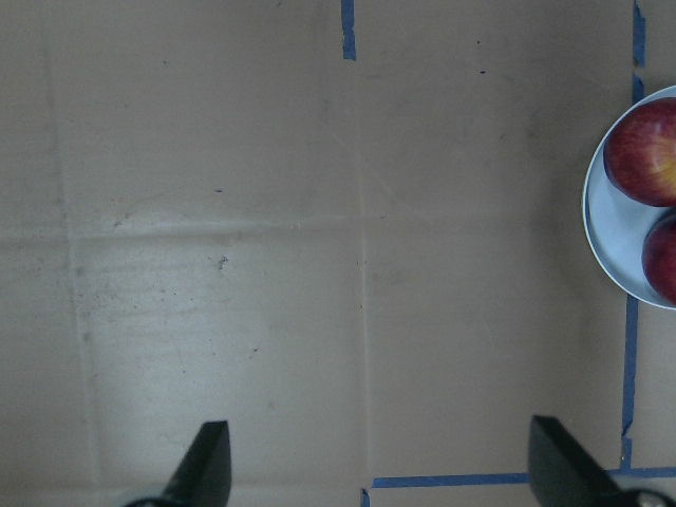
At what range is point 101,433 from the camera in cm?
44.3

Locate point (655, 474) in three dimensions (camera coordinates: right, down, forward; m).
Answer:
(0.284, 0.198, 0.438)

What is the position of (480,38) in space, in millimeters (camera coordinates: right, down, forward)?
(113, -174, 393)

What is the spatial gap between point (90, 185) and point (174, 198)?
7.2 cm

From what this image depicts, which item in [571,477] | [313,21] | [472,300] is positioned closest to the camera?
[571,477]

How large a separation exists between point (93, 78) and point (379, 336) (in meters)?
0.32

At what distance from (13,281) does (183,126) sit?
20.4cm

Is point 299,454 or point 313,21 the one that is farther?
point 299,454

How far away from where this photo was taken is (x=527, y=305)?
421 millimetres

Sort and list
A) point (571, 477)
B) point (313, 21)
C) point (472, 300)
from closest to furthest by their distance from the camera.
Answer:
point (571, 477) → point (313, 21) → point (472, 300)

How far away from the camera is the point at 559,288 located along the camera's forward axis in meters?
0.42

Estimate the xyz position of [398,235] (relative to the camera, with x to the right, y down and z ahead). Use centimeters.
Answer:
(5.0, -1.7, 41.5)

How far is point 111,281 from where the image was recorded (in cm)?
42.5

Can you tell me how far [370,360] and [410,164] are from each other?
173mm

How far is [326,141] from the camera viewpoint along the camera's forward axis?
406 millimetres

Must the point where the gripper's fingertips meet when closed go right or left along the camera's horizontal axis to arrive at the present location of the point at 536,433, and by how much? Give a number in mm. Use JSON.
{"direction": "right", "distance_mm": 44}

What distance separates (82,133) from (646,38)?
467mm

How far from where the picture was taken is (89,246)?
0.42 metres

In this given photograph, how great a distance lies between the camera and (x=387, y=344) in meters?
0.43

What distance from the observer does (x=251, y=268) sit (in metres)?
0.42

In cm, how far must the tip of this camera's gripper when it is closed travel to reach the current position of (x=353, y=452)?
30.5

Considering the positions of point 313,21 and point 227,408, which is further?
point 227,408

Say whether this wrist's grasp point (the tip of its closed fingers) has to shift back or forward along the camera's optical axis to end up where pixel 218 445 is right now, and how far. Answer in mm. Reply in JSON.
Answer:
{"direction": "back", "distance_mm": 27}

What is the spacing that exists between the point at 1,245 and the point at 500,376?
0.45 metres

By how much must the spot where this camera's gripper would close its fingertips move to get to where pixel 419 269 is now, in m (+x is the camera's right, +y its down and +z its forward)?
(0.056, -0.045, 0.259)

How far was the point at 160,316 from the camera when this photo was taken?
0.43 m

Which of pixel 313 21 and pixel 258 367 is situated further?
pixel 258 367
